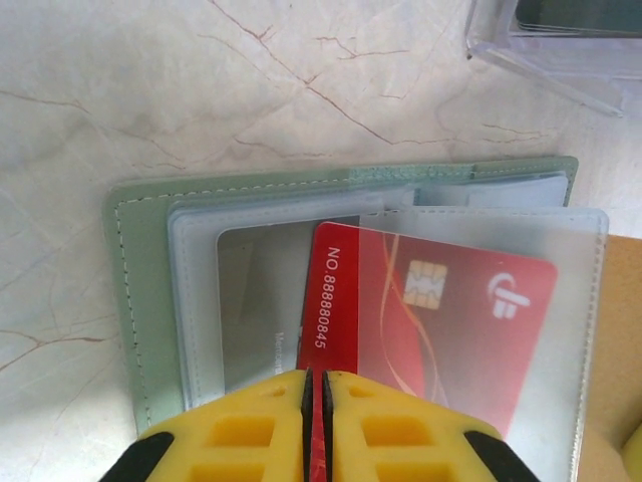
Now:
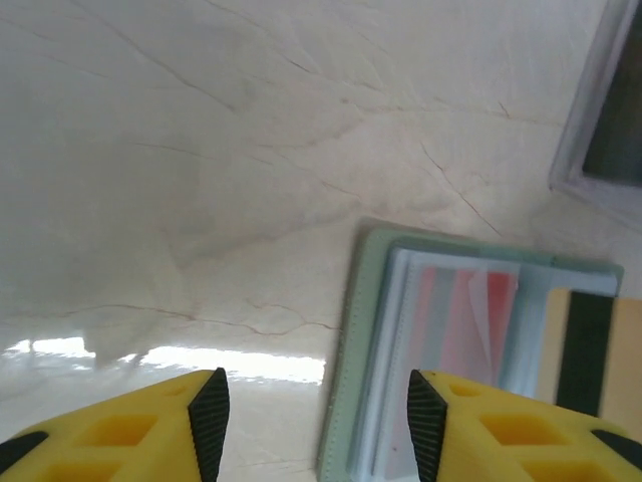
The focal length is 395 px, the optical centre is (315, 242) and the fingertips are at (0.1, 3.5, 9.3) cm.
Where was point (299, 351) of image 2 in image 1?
[51, 391]
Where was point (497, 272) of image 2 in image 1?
[376, 209]
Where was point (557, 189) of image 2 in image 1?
[479, 57]
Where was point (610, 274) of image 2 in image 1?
[558, 174]
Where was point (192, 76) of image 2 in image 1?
out of view
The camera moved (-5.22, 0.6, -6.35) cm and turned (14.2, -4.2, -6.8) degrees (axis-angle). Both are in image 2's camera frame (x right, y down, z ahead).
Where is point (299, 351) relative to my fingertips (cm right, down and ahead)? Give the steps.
Same point in image 1: (51, 391)
Lens distortion: small
Corrected for the turn = (51, 391) rotated by (-14.2, 4.2, 6.8) degrees = (39, 470)
Shift in x = 39 - 299 = -260 px
Pixels from centre = 39 - 315 = -276 px
Depth = (focal length × move right - pixels from centre × move ahead) / shift = (395 × (-5.22) - (-276) × (-6.35)) / (-260) = (-2061.9 - 1752.6) / (-260) = -3814.5 / (-260) = 14.7 cm
Right of the camera = (x - centre x) × depth / focal length = (299 - 315) × 14.7 / 395 = -0.6 cm
Down from the camera = (y - centre y) × depth / focal length = (351 - 242) × 14.7 / 395 = 4.1 cm
From the fingertips = (right, down, depth) - fingertips = (-0.6, 4.1, 14.7) - (0.1, 3.5, 9.3) = (-0.7, 0.6, 5.4) cm
Between the fingers? no
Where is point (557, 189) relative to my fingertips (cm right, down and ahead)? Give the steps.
Same point in image 1: (479, 57)
Lens distortion: small
Corrected for the turn = (479, 57) rotated by (-14.2, 4.2, 6.8) degrees = (515, 183)
Shift in x = 515 - 557 = -42 px
Pixels from centre = 515 - 315 = 200 px
Depth = (focal length × move right - pixels from centre × move ahead) / shift = (395 × (-5.22) - 200 × (-6.35)) / (-42) = (-2061.9 - (-1270)) / (-42) = -791.9 / (-42) = 18.9 cm
Right of the camera = (x - centre x) × depth / focal length = (557 - 315) × 18.9 / 395 = 11.6 cm
Down from the camera = (y - centre y) × depth / focal length = (189 - 242) × 18.9 / 395 = -2.5 cm
From the fingertips = (right, down, depth) - fingertips = (11.6, -2.5, 18.9) - (0.1, 3.5, 9.3) = (11.5, -6.0, 9.6) cm
Between the fingers? no
